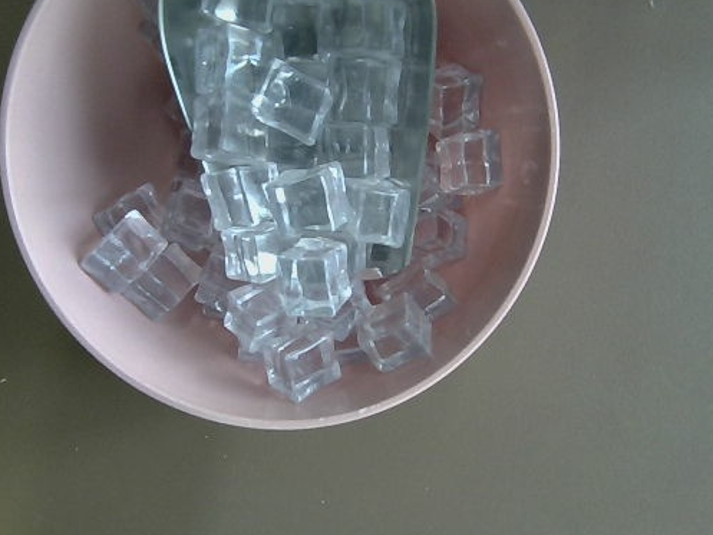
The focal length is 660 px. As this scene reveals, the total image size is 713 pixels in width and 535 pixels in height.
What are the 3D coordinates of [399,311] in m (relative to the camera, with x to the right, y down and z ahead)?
(0.017, 0.018, 0.263)

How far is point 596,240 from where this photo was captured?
338 millimetres

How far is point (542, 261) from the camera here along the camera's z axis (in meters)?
0.34

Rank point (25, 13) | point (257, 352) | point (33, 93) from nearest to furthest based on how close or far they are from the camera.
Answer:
point (33, 93) → point (257, 352) → point (25, 13)

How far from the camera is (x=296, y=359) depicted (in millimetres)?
259

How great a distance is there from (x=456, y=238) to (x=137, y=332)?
143 mm

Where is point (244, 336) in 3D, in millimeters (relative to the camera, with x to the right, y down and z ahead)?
(-45, 28, 268)

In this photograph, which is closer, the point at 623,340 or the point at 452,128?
the point at 452,128

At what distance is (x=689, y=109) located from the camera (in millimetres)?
332

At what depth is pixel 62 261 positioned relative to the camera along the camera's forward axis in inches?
10.15

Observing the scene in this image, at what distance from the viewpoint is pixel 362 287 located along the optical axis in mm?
266

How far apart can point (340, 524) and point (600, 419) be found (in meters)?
0.15

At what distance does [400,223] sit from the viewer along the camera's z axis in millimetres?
250

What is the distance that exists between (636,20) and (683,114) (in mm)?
52

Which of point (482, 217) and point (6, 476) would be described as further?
point (6, 476)

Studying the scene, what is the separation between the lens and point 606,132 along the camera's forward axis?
0.33 meters

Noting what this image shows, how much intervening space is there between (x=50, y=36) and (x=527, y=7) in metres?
0.22

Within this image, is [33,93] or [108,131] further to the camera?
[108,131]

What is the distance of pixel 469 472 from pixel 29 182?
250mm

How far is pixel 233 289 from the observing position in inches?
10.67

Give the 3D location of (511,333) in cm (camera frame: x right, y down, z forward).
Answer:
(8.0, 3.4, 34.2)

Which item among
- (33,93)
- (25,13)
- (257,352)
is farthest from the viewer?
(25,13)

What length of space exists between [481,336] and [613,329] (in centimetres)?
13.1
